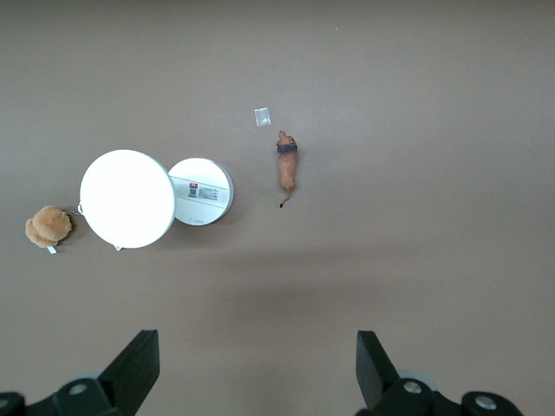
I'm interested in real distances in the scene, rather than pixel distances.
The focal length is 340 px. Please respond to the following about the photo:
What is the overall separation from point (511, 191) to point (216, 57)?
0.567m

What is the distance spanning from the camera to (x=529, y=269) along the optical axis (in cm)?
60.0

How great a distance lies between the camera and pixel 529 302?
0.607 m

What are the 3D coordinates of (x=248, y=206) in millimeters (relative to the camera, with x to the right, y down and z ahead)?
(-58, -9, 612)

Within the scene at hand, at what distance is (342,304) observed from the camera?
2.050 feet

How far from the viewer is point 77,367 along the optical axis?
0.667 metres

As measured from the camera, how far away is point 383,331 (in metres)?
0.627

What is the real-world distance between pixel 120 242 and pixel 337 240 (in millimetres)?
364

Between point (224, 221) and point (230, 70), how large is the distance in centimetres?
26.7

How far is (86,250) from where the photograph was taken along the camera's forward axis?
636 mm

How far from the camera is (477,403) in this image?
95mm

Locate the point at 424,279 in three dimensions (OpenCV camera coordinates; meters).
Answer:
(0.264, 0.124, 0.612)

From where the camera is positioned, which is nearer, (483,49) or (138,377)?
(138,377)

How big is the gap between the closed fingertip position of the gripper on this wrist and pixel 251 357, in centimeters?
53.2

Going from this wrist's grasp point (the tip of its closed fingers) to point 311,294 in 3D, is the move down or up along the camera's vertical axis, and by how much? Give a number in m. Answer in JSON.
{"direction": "down", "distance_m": 0.091}

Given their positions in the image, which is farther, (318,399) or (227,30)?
(318,399)

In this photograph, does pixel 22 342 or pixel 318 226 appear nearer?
pixel 318 226

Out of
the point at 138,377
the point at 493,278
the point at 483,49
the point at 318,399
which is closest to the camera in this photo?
the point at 138,377

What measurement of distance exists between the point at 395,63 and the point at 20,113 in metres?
0.678

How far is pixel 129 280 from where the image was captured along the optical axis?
0.640 meters

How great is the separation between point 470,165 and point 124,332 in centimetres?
71.5

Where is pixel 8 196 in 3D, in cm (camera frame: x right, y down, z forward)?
(-51.5, -2.9, 63.1)

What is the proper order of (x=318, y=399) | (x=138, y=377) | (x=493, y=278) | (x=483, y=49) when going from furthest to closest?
(x=318, y=399), (x=493, y=278), (x=483, y=49), (x=138, y=377)

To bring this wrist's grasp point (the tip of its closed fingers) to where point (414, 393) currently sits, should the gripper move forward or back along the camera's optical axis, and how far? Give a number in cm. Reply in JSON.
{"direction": "back", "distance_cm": 6.4}

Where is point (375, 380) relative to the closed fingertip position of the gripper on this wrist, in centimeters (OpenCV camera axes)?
(4.5, -0.1, -4.4)

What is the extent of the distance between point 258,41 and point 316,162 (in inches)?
9.08

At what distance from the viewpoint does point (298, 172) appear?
0.600 metres
